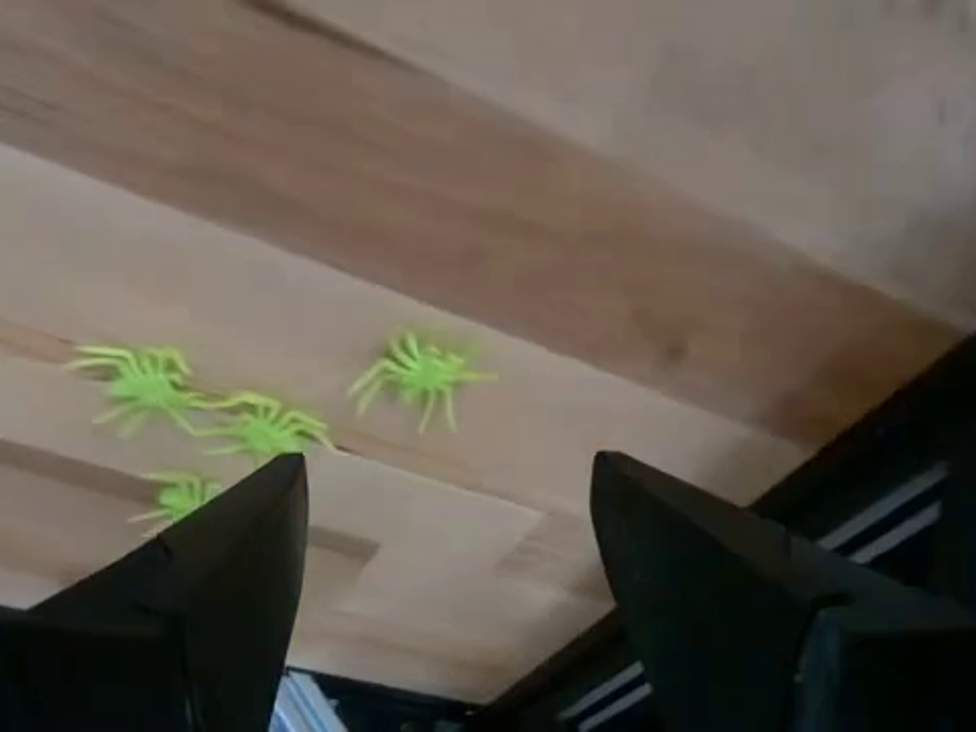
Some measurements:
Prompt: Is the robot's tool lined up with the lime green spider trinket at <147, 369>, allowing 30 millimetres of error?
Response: No.

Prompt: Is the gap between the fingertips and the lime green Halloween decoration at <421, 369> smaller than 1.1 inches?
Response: No.

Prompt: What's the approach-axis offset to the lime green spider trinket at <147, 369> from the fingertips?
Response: 5.1 centimetres.

